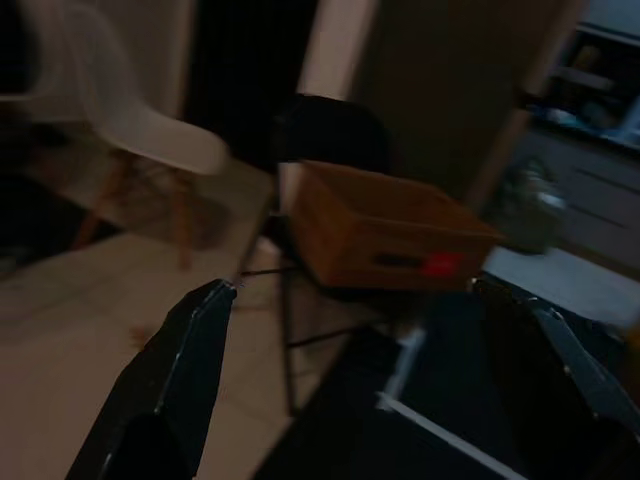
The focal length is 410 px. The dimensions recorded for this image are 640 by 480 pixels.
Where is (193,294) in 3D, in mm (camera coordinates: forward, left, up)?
(98, 32, -14)

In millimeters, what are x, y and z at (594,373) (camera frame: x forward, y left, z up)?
(70, -47, -24)

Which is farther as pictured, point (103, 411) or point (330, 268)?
point (330, 268)

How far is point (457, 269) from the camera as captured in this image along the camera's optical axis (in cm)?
97.9

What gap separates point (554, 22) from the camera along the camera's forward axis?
106.4cm

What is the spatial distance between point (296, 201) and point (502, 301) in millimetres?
922

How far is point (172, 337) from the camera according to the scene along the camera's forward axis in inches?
3.15

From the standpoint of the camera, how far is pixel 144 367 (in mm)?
74

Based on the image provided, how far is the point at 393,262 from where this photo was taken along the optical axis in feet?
2.954

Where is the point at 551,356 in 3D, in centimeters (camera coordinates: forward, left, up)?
(7.4, -4.1, -2.2)

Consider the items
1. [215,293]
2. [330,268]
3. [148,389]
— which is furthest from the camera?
[330,268]

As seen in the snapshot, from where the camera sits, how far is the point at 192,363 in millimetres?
76

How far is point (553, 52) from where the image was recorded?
1081 mm

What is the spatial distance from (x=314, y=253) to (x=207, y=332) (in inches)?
32.39

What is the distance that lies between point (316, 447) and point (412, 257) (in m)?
0.492

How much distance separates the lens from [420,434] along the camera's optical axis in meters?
1.051

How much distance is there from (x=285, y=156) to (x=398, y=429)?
75.4 cm

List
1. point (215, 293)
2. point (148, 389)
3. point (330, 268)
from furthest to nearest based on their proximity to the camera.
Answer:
1. point (330, 268)
2. point (215, 293)
3. point (148, 389)

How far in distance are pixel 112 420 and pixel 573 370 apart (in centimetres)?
7.8

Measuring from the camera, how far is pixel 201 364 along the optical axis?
7.9 cm

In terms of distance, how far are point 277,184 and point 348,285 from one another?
31.2 centimetres

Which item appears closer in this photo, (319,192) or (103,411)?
(103,411)
